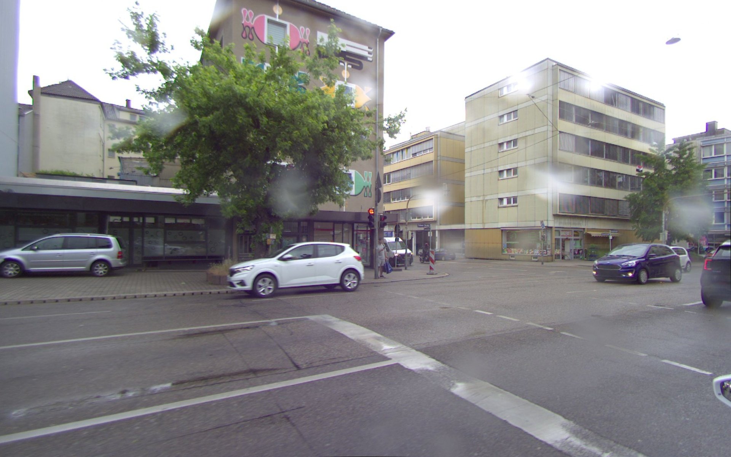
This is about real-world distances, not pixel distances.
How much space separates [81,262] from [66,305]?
25.7 ft

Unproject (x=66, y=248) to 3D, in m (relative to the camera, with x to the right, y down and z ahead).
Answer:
(-11.73, 0.64, 14.56)

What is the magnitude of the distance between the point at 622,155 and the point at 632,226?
30.6ft

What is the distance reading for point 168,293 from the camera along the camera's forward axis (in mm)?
10940

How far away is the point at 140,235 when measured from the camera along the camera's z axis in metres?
19.0

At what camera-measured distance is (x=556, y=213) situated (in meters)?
37.9

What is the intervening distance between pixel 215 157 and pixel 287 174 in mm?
2687

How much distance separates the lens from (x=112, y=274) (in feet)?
49.2

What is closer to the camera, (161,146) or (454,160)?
(161,146)

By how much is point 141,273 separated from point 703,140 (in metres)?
64.4

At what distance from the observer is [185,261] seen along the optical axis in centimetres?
1988

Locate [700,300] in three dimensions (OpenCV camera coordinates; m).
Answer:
(6.83, 1.36, 7.71)

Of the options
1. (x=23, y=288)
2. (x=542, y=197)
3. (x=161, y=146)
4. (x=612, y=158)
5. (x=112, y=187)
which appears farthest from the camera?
(x=612, y=158)

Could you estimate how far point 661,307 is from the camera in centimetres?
794

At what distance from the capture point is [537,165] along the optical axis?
124ft

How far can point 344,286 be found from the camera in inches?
467

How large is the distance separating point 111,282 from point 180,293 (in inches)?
133

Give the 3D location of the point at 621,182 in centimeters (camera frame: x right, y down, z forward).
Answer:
(2998, -550, 4444)

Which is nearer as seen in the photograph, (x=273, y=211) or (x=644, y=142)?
(x=273, y=211)

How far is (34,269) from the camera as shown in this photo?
15307mm

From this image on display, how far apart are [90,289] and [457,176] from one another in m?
47.4

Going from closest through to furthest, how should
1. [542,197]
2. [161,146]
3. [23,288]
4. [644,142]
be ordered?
[23,288], [161,146], [542,197], [644,142]
